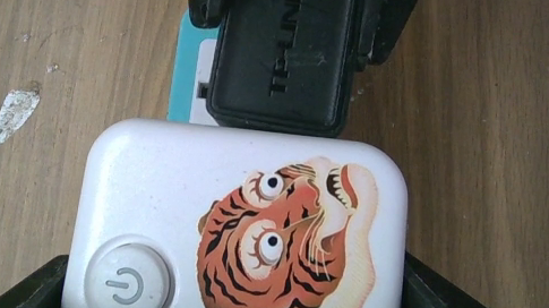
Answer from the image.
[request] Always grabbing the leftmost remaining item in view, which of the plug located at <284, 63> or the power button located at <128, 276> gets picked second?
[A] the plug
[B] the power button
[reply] A
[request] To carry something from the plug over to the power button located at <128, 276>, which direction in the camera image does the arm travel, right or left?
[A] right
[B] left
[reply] B
